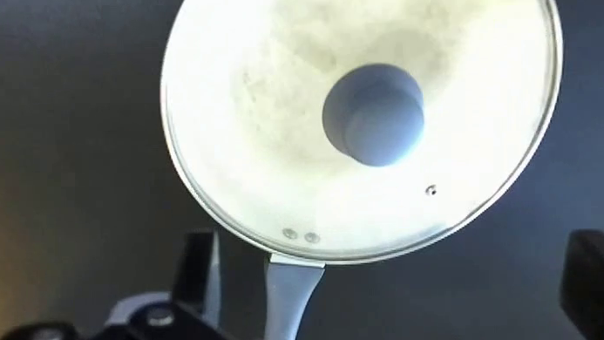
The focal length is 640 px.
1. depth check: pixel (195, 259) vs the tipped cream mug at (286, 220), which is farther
I can't tell, because I don't see any tipped cream mug.
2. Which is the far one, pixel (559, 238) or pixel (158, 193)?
Pixel (559, 238).
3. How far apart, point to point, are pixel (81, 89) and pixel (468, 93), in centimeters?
Somewhere around 29.9 cm.
